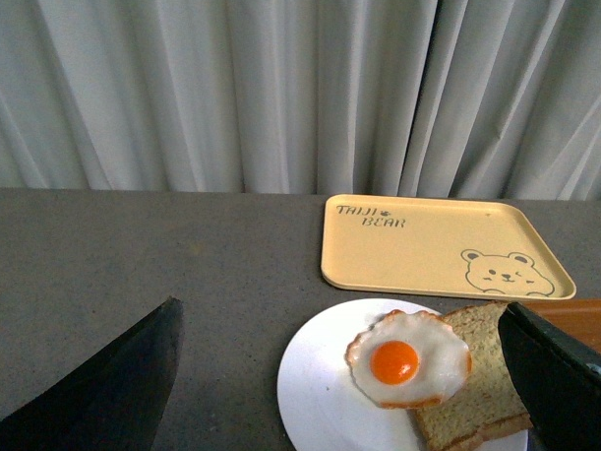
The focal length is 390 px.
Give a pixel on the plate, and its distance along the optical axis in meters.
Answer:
[324,392], 0.350 meters

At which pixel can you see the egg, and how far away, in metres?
[407, 360], 0.328 metres

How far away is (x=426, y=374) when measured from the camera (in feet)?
1.009

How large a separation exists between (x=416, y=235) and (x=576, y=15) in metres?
0.368

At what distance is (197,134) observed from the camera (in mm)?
642

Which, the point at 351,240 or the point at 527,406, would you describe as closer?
the point at 527,406

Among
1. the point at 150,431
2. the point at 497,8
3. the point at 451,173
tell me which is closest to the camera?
the point at 150,431

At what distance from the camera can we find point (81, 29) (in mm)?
551

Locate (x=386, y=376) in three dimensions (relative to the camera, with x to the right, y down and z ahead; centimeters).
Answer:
(7.5, 13.2, 33.9)

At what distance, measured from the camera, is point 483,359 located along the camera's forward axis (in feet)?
1.008

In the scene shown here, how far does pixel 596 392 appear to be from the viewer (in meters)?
0.069

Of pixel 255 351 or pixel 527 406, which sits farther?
pixel 255 351

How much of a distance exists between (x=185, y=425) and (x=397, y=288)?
0.894 ft

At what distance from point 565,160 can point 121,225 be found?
2.373 feet

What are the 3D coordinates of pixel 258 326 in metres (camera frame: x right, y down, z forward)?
(-0.046, 0.109, 0.424)

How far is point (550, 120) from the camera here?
1.974 feet

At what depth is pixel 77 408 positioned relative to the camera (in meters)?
0.063

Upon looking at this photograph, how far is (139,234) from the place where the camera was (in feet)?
1.931

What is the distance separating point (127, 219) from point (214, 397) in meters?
0.387
